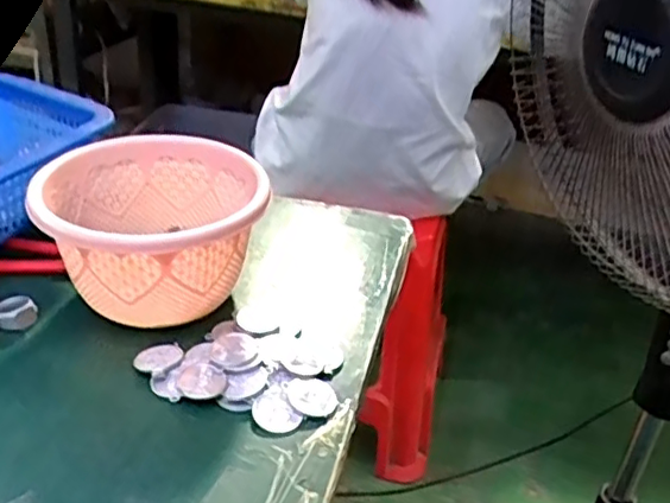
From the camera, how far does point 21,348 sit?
42.7cm

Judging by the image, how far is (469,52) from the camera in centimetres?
86.8

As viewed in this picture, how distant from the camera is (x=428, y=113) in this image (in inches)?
36.72

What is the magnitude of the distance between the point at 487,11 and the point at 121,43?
120.1 centimetres

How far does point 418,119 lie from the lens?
37.20 inches

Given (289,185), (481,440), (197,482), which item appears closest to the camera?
(197,482)

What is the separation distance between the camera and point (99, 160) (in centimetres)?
47.9

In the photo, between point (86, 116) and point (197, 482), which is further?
point (86, 116)

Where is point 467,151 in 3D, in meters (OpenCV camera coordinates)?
(0.201, -0.152, 1.048)

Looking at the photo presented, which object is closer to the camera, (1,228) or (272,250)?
(1,228)

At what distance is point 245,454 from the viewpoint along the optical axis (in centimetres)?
37.3

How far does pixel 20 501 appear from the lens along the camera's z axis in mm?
337

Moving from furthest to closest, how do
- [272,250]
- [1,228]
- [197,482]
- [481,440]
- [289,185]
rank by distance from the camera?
[481,440]
[289,185]
[272,250]
[1,228]
[197,482]

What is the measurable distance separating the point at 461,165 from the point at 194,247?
73.1 cm

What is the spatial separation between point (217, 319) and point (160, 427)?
100 millimetres

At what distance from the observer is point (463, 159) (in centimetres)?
106.3

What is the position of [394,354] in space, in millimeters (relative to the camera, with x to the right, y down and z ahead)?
(103, 176, 1181)

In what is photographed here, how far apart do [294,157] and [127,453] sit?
0.73 meters

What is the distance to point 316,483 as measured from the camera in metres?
0.36

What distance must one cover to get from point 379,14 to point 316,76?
0.13 meters

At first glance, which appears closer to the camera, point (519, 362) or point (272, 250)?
point (272, 250)

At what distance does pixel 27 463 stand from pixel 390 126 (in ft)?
2.33

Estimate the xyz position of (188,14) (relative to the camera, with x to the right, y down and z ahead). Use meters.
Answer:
(-0.373, -0.602, 1.753)
